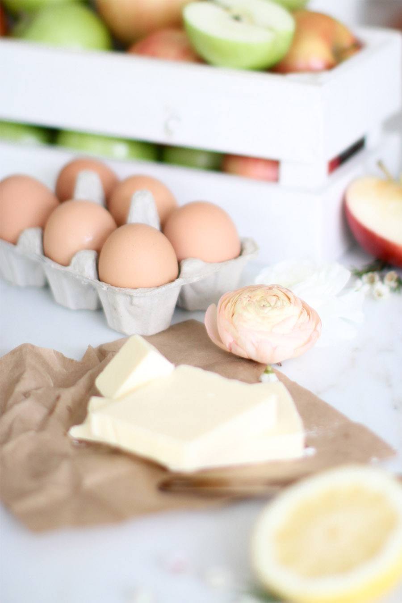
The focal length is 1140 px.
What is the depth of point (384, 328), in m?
0.682
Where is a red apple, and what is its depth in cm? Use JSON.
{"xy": [317, 44], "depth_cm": 75.4}
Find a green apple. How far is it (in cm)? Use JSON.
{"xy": [108, 145], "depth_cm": 80.0}
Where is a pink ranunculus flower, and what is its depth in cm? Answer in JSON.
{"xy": [262, 323], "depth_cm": 62.2}
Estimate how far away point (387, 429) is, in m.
0.583
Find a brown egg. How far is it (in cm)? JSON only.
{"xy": [137, 258], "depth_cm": 64.5}
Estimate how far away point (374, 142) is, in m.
0.820
